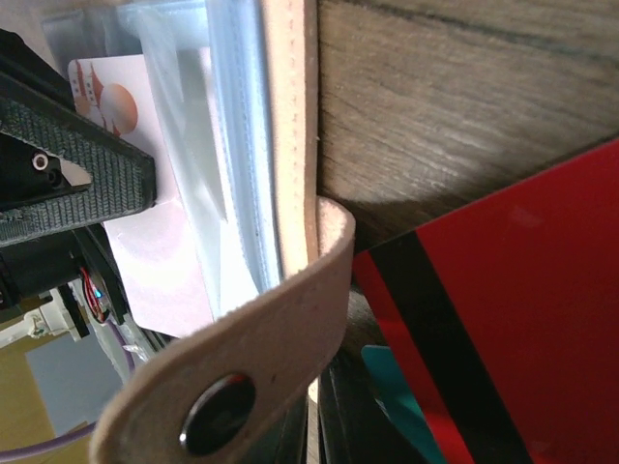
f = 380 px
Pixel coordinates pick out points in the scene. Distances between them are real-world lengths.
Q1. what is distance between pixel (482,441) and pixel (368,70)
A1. roughly 6.2 centimeters

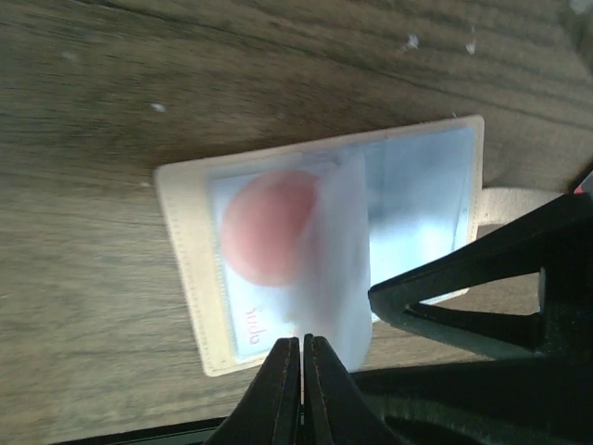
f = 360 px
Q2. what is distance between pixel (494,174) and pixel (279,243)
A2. roughly 12.9 centimeters

